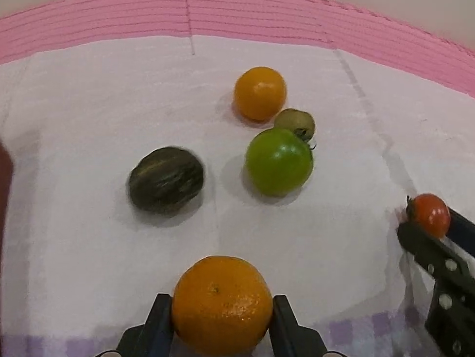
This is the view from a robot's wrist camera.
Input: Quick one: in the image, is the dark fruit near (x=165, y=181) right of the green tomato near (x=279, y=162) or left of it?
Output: left
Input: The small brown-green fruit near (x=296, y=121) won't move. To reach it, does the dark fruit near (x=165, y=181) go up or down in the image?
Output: up
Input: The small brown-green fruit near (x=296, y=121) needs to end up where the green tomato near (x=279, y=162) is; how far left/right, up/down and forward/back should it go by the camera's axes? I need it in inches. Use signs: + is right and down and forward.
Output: [-0.6, +1.1, -0.8]
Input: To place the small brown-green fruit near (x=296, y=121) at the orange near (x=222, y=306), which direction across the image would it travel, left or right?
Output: left
